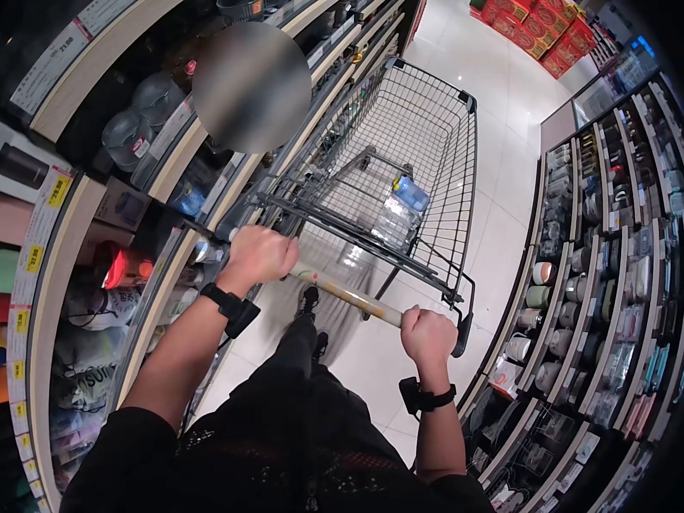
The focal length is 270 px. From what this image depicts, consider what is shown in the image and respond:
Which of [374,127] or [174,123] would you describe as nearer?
[174,123]

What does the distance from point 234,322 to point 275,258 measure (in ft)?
0.415

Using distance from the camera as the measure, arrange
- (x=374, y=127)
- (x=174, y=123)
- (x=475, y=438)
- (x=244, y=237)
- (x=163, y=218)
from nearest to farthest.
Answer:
(x=174, y=123) → (x=244, y=237) → (x=163, y=218) → (x=374, y=127) → (x=475, y=438)

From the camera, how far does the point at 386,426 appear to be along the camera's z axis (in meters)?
1.341

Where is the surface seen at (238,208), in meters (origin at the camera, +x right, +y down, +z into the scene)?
(-0.195, -0.092, 0.468)

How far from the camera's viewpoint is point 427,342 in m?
0.408

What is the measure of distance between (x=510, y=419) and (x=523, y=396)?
13.7cm

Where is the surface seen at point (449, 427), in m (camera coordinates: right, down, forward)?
(0.187, 0.277, 0.344)

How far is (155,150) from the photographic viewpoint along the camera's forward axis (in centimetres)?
28.6

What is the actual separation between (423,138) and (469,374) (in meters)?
1.345

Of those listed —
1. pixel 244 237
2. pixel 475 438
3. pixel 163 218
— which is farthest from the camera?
pixel 475 438

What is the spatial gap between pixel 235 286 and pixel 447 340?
36.1cm

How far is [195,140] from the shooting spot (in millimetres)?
337

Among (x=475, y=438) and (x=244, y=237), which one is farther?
(x=475, y=438)

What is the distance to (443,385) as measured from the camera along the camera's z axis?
388 millimetres

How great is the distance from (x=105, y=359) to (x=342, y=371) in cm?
118.9

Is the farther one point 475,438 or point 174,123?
point 475,438

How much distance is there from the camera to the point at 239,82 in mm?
498

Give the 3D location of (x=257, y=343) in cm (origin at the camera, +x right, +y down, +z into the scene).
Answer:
(-50.5, 53.8, 150.2)

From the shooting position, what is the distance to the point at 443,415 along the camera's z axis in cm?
35.7

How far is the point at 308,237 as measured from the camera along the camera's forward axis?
1505mm

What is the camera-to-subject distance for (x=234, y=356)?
148.5 cm

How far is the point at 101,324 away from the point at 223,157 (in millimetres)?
473
